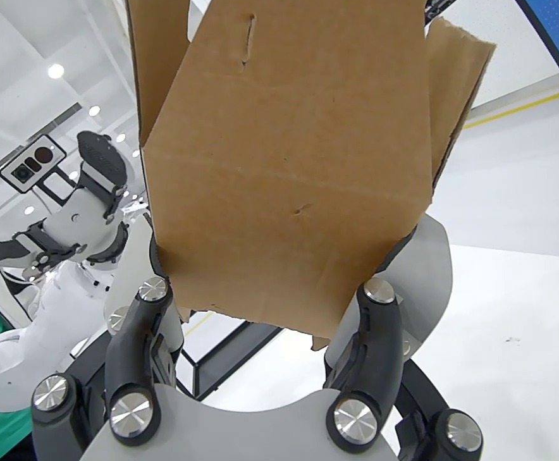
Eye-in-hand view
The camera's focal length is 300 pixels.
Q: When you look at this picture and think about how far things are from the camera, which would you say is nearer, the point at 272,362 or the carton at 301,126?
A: carton at 301,126
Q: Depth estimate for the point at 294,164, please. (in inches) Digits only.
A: 3.4
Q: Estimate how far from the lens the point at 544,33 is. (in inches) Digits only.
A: 76.4
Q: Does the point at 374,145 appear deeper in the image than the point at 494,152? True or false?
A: False
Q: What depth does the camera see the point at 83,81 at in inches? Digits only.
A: 154.9
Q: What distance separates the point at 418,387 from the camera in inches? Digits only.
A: 3.6
